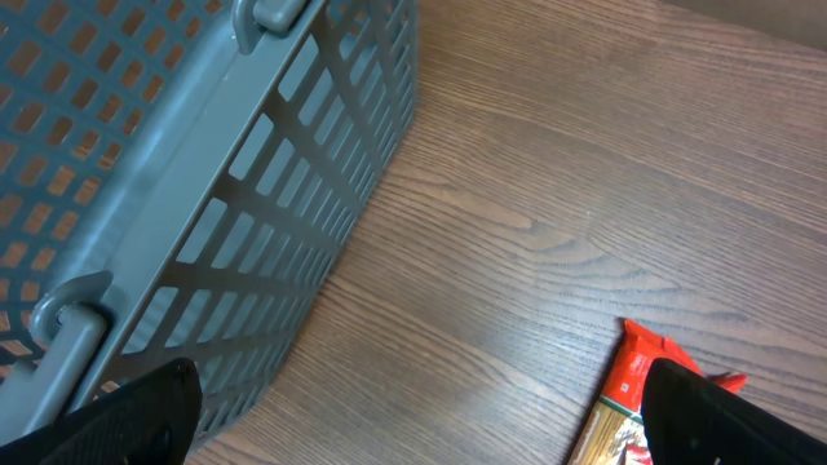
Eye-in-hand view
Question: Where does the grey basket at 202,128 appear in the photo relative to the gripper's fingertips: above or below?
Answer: above

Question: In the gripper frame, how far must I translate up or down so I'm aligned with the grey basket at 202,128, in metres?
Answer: up: 0.043

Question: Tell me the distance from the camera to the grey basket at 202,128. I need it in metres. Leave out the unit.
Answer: 0.138

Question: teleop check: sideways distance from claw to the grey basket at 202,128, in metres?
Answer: left: 0.070

